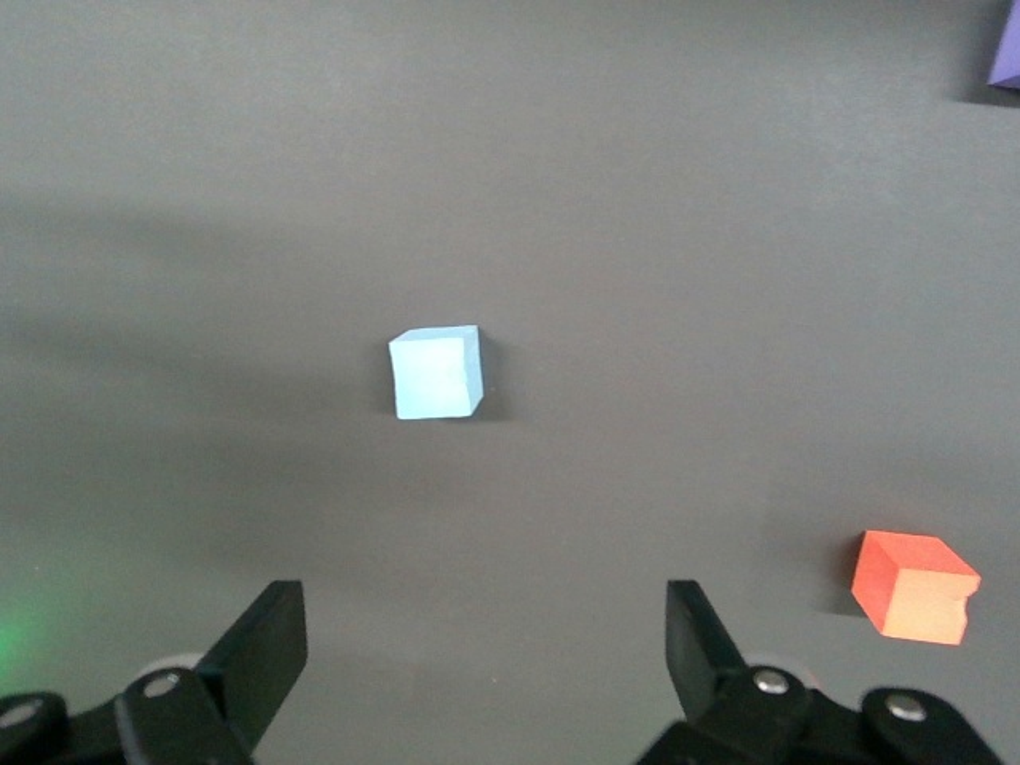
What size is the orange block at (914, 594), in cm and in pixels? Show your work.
Real size ≈ 8.6 cm
Edges: (909, 640), (921, 536)
Size in the image = √((921 − 909)² + (640 − 536)²) = 105 px
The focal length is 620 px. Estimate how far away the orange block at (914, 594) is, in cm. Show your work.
Depth = focal length × real size ÷ size in the image = 620 × 8.6 ÷ 105 = 50.8 cm
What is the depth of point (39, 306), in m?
0.551
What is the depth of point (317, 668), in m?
0.618
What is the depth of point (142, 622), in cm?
62.6
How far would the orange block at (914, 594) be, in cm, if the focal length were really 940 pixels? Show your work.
Depth = focal length × real size ÷ size in the image = 940 × 8.6 ÷ 105 = 77.0 cm
